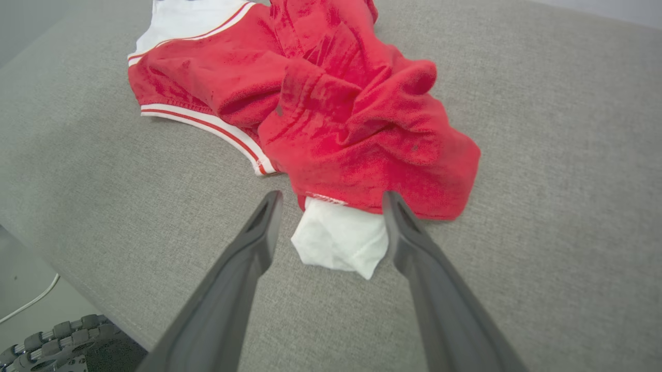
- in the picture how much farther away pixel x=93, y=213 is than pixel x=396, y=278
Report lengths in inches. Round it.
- 2 inches
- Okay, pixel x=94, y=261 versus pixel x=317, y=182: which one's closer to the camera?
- pixel x=317, y=182
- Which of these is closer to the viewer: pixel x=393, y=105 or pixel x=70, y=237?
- pixel x=393, y=105
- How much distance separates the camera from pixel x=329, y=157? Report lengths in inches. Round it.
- 5 inches
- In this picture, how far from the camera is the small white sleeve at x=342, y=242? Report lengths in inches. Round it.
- 6 inches
